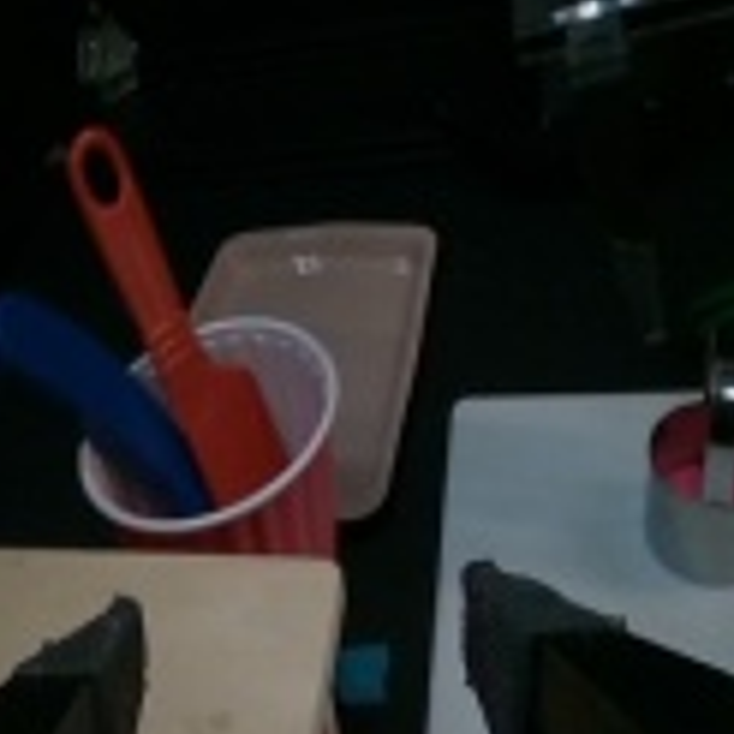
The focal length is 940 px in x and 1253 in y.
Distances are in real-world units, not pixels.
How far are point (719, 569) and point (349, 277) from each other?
10.21 inches

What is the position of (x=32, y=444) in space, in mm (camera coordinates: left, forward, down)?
(190, 513, 33)

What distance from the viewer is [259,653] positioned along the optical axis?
259 mm

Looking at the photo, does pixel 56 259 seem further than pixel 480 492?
Yes

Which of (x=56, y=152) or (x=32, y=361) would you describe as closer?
(x=32, y=361)

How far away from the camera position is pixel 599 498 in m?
0.413

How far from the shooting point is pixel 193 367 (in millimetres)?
354

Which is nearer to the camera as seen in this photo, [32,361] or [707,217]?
[32,361]

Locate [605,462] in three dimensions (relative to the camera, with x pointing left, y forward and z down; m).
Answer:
(-0.105, 0.426, 0.033)

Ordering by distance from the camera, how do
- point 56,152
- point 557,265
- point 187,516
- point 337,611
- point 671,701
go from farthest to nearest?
point 56,152
point 557,265
point 187,516
point 337,611
point 671,701

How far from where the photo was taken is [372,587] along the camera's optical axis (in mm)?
400

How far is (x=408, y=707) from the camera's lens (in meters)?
0.357

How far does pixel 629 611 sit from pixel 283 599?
0.537 feet

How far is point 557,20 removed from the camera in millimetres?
306

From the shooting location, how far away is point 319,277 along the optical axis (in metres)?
0.566

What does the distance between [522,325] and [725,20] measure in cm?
22.0

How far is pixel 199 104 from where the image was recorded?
75.3cm

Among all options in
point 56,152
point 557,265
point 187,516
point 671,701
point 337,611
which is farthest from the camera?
point 56,152

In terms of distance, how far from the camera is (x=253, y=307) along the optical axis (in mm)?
558

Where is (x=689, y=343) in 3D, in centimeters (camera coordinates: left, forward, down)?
(-15.7, 47.7, -0.8)

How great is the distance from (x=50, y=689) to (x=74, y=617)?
185 millimetres

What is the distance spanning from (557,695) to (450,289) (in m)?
0.432

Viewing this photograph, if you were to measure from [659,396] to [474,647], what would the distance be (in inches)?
13.09
